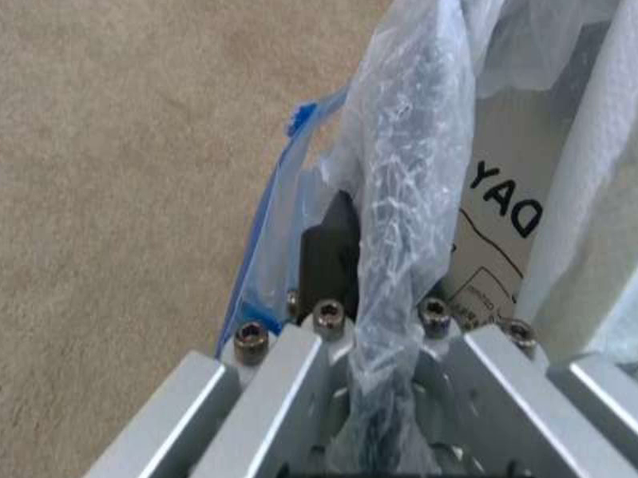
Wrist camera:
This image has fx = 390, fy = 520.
the surface at <78, 147> vs the surface at <35, 297> closest ... the surface at <35, 297>
the surface at <156, 63> distance from lens ... 19.2 inches
distance from camera to the surface at <0, 145> ... 15.6 inches
the surface at <120, 18> depth value ... 19.6 inches
the surface at <65, 173> distance to camera ... 15.9 inches
